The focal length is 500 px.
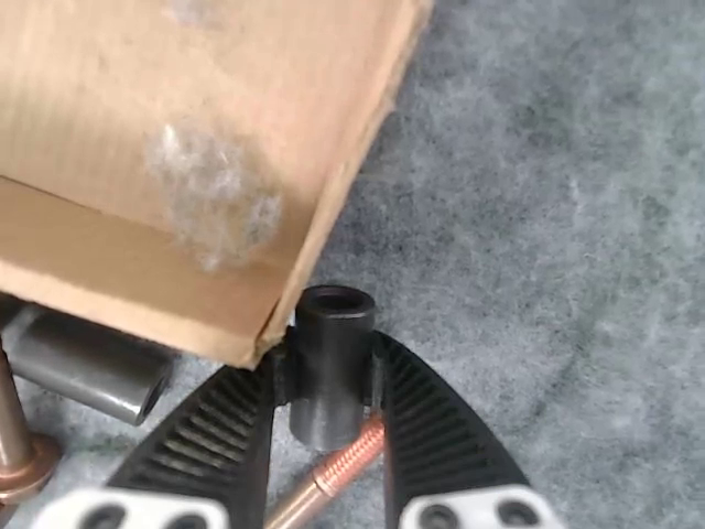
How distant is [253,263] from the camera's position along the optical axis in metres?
0.117

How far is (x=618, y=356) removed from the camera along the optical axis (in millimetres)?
132

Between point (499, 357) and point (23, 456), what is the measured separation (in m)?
0.130

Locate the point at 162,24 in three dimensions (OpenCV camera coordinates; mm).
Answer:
(-47, -56, 116)

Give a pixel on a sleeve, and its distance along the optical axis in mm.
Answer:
(331, 331), 108 mm

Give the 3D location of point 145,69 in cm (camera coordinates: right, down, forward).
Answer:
(-5.1, -4.6, 11.7)

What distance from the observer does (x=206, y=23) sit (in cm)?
11.5

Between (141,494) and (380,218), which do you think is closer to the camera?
(141,494)

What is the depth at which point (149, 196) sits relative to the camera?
0.397 ft

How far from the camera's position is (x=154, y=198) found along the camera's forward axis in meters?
0.121

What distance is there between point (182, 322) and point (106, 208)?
0.054 metres

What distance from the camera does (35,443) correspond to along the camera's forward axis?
139mm

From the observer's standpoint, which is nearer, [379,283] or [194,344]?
[194,344]

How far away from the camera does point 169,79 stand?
0.383 feet

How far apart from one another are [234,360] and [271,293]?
0.023 meters

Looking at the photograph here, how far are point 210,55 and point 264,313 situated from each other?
2.49 inches

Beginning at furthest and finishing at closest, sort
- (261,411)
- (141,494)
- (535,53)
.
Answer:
(535,53) → (261,411) → (141,494)

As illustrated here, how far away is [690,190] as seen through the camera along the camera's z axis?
0.403 ft
